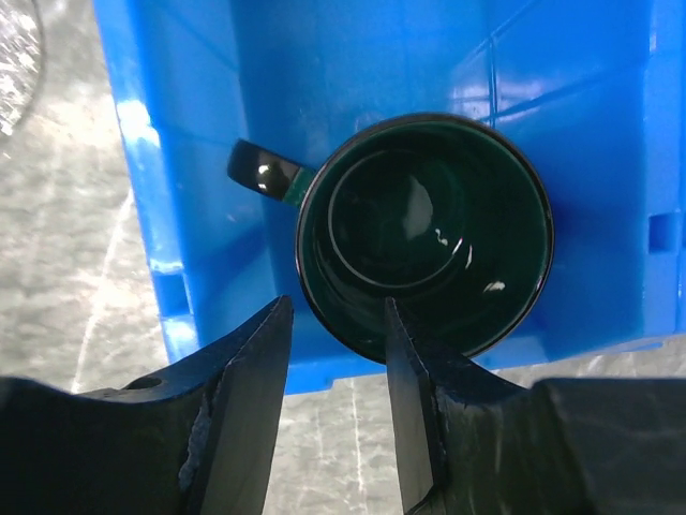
### How far does the camera sit from the spot at (274, 361)? (Unit: cm)
~12.0 centimeters

### Roughly how far is the spot at (422, 63) from the spot at (597, 204) in the actual scene? (Unit: cm)
~11.7 centimeters

### Could you check which is nearer to the camera, the spot at (226, 355) or the spot at (218, 240)?
The spot at (226, 355)

